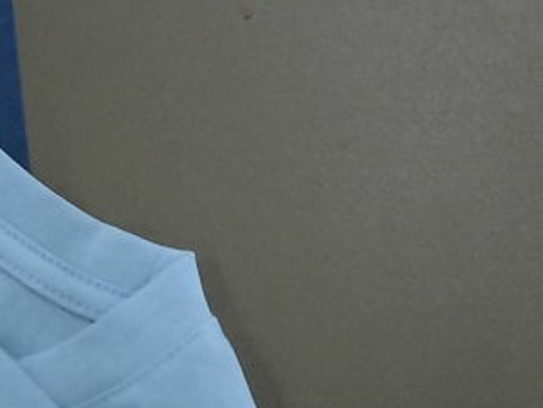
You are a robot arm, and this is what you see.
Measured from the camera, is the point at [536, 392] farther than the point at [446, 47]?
No
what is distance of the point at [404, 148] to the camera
22.8 centimeters
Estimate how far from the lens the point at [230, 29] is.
24.6 centimeters
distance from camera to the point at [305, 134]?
23.1 centimeters
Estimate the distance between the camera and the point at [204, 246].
22.0 centimeters
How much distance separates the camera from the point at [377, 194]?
22.3 centimeters
